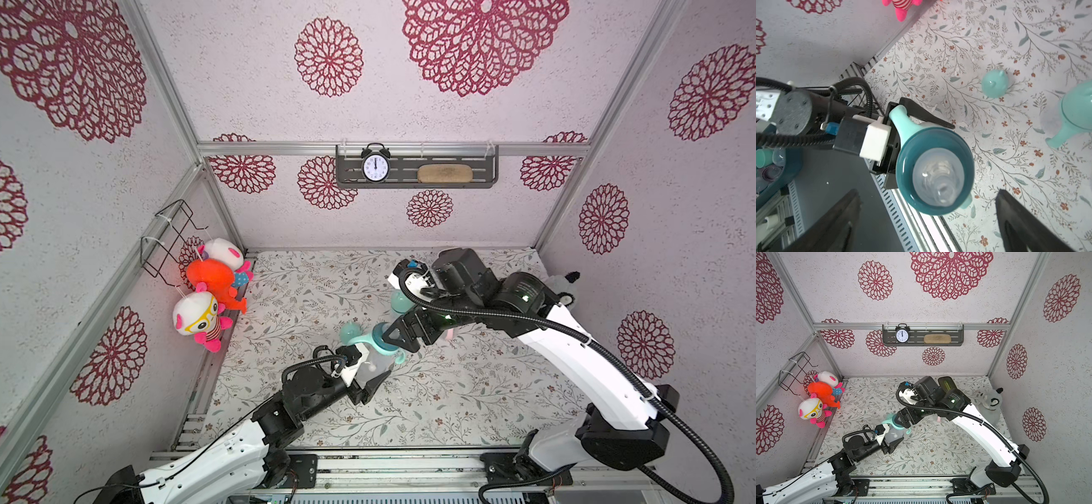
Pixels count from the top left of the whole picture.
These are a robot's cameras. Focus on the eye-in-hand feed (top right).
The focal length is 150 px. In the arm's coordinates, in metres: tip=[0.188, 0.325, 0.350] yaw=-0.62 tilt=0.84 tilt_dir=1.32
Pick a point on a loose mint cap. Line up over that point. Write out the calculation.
Loose mint cap: pixel (994, 83)
Spot straight below the gripper: (977, 174)
Gap right in the image ~ 0.061 m
Gap up in the image ~ 0.202 m
Image right, in the arm's axes = (cos(yaw), sin(yaw)) = (cos(-0.62), sin(-0.62)) = (0.814, -0.581)
Image up, in the arm's axes = (-sin(yaw), cos(yaw)) = (0.581, 0.814)
Move = gap right * image right + gap up * image up = 0.061 * (0.814, -0.581) + 0.202 * (0.581, 0.814) = (0.167, 0.129) m
Goal = tip + move = (0.188, 0.325) + (0.167, 0.129) = (0.355, 0.454) m
Length of the move = sqrt(0.167**2 + 0.129**2) = 0.211 m
Already lined up (within 0.02 m)? 0.211 >= 0.02, so no
